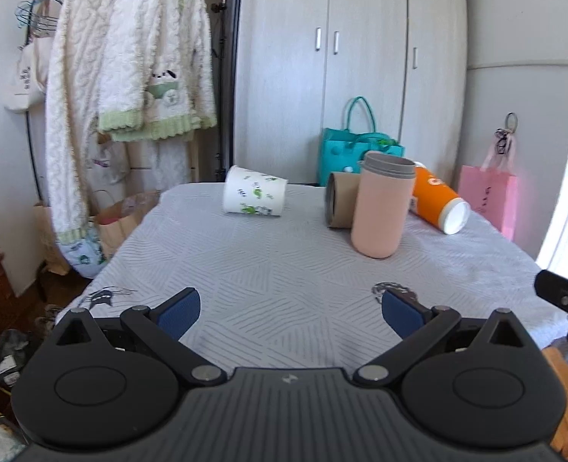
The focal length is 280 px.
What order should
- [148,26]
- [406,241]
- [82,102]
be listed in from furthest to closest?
1. [82,102]
2. [148,26]
3. [406,241]

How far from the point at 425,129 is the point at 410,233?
0.960 m

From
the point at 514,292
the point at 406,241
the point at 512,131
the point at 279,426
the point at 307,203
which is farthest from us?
the point at 512,131

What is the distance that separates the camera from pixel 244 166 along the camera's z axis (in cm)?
110.2

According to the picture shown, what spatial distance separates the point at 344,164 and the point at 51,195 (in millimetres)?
968

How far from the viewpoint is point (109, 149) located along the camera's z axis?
1034 mm

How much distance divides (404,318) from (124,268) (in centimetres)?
26.5

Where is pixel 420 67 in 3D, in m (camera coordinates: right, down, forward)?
(0.588, -0.700, 0.969)

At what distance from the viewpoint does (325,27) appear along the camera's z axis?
879 millimetres

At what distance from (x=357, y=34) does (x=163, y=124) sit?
815 millimetres

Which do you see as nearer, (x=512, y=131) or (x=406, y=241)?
(x=406, y=241)

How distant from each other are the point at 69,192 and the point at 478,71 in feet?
5.523

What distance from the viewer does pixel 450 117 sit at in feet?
3.551

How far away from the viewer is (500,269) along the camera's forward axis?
0.301m

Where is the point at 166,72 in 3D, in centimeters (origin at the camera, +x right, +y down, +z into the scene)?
(-32.1, -42.8, 64.0)

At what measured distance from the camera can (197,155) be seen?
1189mm

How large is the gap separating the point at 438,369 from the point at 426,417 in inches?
0.66

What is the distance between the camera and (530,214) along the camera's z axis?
0.704m

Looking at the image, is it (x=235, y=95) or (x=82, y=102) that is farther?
(x=235, y=95)

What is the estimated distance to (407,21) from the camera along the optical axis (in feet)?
2.853

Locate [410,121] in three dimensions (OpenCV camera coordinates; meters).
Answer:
(0.545, -0.473, 1.076)

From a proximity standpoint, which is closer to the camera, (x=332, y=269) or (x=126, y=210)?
(x=332, y=269)

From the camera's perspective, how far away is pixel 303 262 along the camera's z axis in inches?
12.01
